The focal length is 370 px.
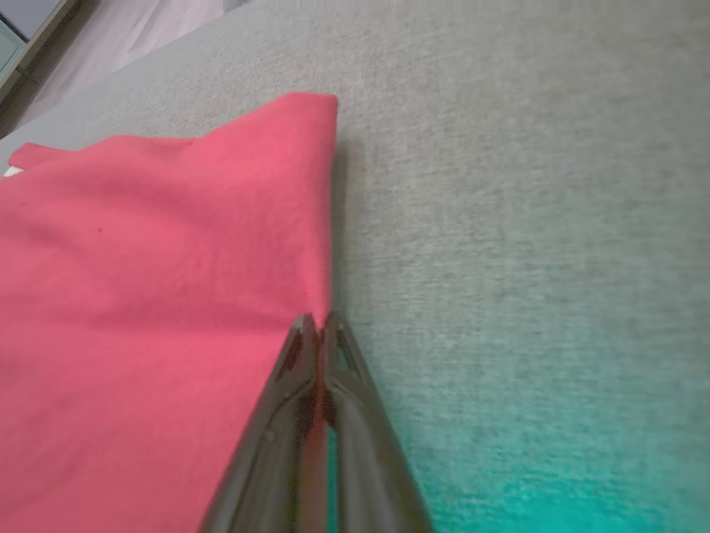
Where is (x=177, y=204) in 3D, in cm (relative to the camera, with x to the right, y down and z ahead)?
(-5.7, -2.0, 11.2)

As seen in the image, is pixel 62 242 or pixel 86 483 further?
pixel 62 242

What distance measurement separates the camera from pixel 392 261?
0.111m

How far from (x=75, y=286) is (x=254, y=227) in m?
0.072

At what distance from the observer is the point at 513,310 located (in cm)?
9.4

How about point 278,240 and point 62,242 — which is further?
point 62,242

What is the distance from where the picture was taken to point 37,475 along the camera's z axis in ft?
0.295

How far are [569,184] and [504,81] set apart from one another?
0.153ft

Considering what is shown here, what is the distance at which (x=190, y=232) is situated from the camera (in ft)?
0.355

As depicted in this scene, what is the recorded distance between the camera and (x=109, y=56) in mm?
1655

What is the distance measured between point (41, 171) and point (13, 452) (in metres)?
0.113

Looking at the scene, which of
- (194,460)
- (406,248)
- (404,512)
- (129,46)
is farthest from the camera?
(129,46)

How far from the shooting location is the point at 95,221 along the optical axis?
123mm

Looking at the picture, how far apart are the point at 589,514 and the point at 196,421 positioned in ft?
0.292

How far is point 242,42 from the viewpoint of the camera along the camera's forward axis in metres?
0.226

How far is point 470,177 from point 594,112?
38mm

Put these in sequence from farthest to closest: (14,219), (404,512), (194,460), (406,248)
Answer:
(14,219) → (406,248) → (194,460) → (404,512)

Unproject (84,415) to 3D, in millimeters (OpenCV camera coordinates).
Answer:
(-79, 43, 94)

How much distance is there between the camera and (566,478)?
2.99 inches

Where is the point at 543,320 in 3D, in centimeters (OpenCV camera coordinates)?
(4.5, 1.3, 9.1)

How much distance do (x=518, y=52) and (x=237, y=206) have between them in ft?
0.357

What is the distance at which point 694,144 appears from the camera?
0.323 feet

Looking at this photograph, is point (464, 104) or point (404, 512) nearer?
point (404, 512)
